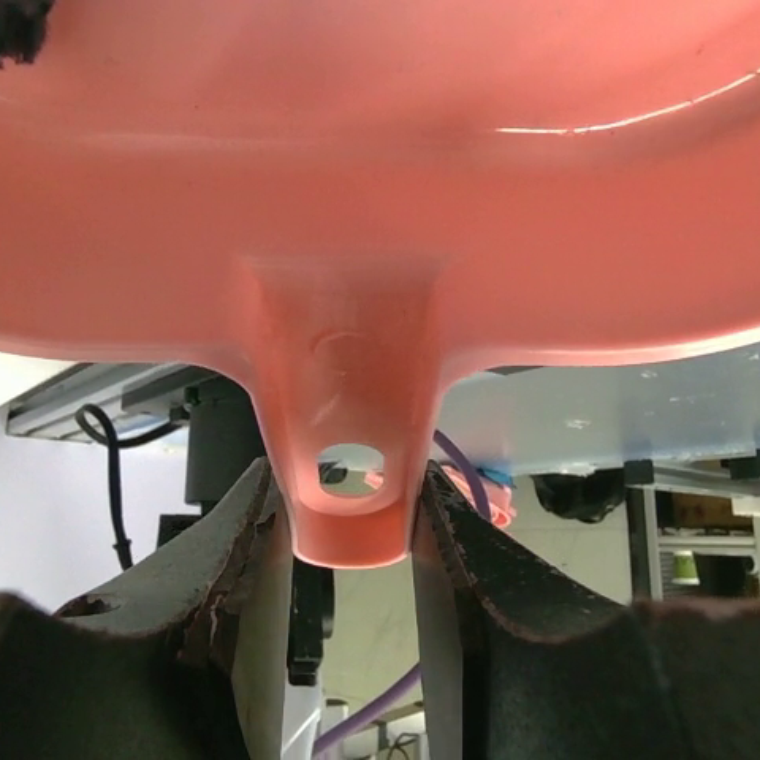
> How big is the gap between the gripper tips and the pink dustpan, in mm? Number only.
67
